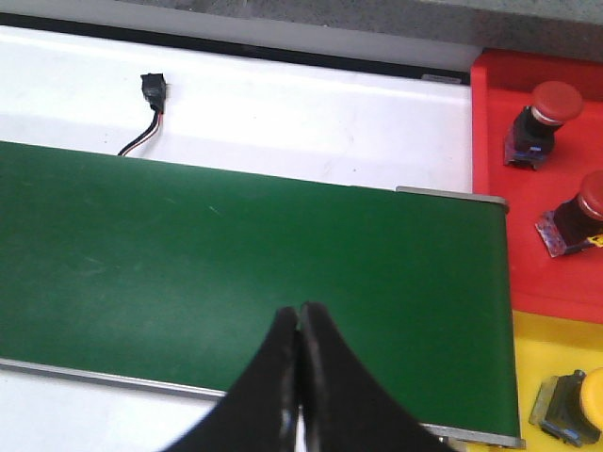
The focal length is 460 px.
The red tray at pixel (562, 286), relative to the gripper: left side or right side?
It's right for the red tray at pixel (562, 286).

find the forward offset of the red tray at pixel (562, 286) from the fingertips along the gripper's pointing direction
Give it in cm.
22.6 centimeters in the pointing direction.

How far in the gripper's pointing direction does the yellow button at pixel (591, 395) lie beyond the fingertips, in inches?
4.5 inches or so.

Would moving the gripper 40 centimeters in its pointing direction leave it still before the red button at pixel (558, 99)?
no

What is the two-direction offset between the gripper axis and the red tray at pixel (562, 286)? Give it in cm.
To center the red tray at pixel (562, 286) on the tool axis, the gripper moves 20.1 centimeters right and 11.0 centimeters down.

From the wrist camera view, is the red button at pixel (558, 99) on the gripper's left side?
no

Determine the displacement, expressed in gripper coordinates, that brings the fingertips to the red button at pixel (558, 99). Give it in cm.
Move the gripper 19.4 centimeters right, 2.8 centimeters up and 27.0 centimeters forward.

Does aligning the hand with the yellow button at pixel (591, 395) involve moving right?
yes

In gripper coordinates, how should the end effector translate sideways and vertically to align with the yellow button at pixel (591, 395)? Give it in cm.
It's 16.1 centimeters right and 11.6 centimeters down.

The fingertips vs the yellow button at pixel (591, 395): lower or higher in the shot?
In the shot, the fingertips appear higher than the yellow button at pixel (591, 395).

